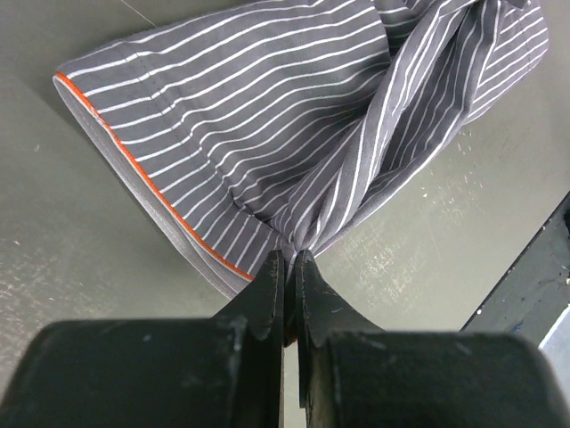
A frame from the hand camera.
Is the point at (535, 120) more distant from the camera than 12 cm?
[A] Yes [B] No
A
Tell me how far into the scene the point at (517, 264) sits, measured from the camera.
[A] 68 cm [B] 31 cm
B
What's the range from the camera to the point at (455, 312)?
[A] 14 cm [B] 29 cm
B
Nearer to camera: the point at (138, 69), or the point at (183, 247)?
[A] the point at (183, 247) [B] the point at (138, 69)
B
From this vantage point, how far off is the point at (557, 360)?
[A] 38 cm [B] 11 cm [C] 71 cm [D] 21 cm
A
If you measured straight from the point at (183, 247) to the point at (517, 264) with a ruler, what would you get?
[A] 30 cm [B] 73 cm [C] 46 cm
A
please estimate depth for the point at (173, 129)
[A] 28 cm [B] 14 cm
B
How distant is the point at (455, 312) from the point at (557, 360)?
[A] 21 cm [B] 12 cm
A
